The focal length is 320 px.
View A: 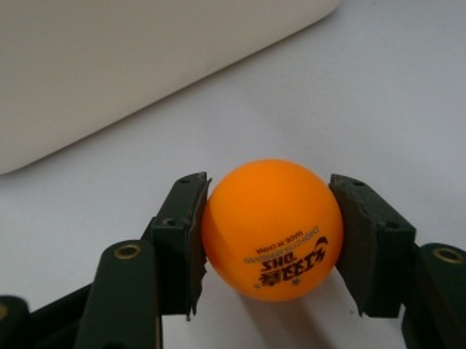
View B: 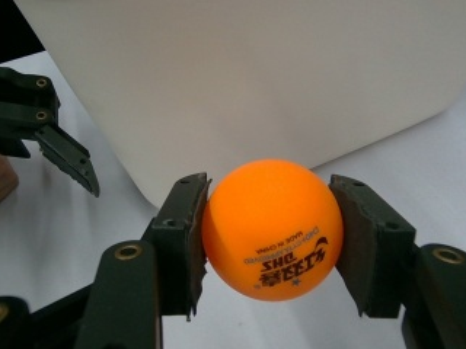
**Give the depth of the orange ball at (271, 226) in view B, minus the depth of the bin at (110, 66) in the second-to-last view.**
-6.8 cm.

